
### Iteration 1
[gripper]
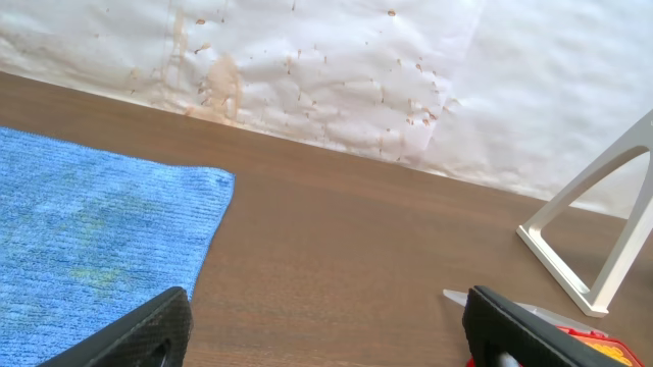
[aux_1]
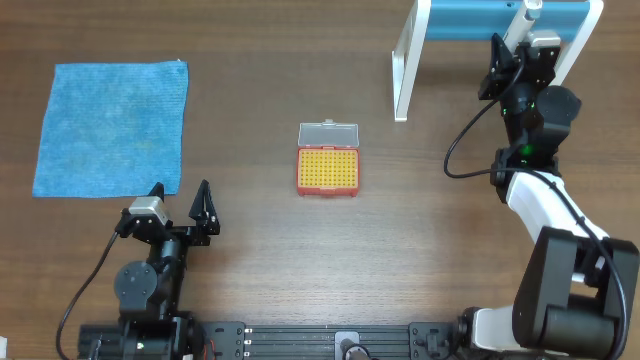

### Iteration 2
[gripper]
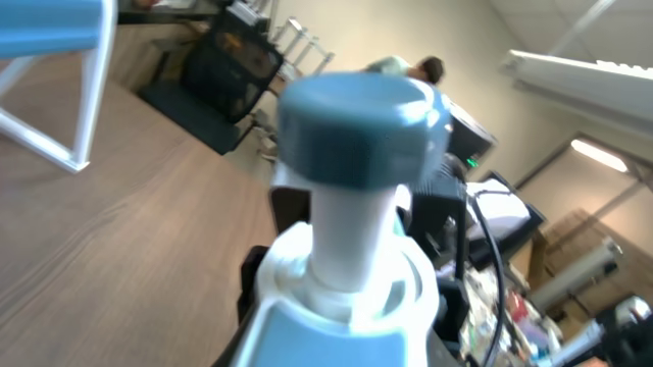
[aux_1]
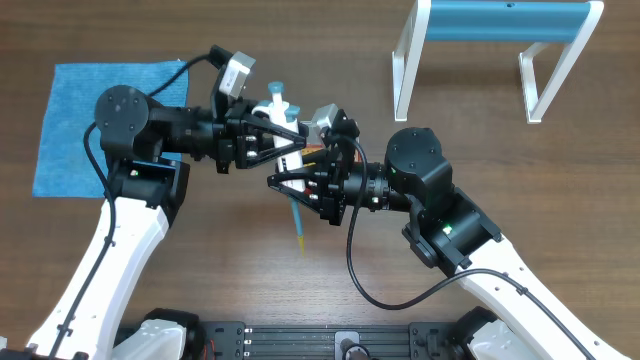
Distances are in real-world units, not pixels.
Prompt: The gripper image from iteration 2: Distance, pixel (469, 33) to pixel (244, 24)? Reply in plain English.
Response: The estimated distance from pixel (244, 24) to pixel (469, 33) is 314.2 cm.

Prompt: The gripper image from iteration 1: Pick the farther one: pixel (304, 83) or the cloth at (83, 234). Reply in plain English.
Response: From the camera's viewpoint, the farther of pixel (304, 83) and the cloth at (83, 234) is pixel (304, 83).


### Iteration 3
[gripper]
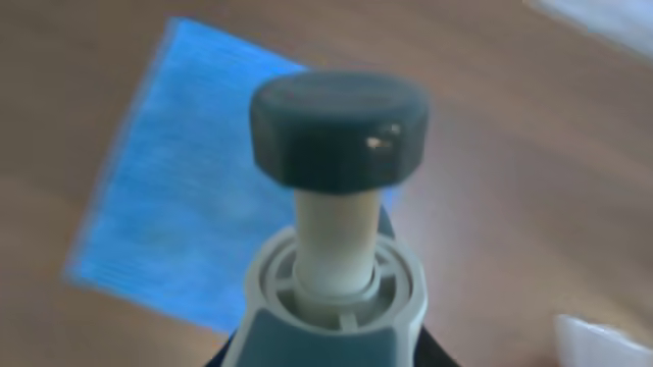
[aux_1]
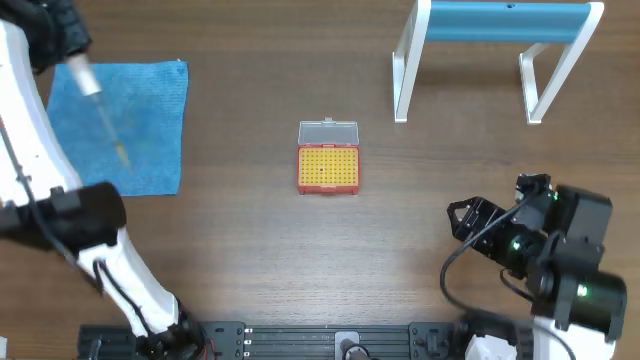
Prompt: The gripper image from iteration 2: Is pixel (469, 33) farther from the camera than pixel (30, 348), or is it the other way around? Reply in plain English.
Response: Between pixel (469, 33) and pixel (30, 348), the more distant from the lens is pixel (469, 33).

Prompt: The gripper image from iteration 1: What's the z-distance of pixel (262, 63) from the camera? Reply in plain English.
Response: The camera depth at pixel (262, 63) is 54.9 cm.

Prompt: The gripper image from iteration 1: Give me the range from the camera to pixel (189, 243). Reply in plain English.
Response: Pixel (189, 243) has a depth from the camera of 32.5 cm.

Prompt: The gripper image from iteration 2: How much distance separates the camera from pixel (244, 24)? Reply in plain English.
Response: Measured from the camera, pixel (244, 24) is 176.5 cm away.

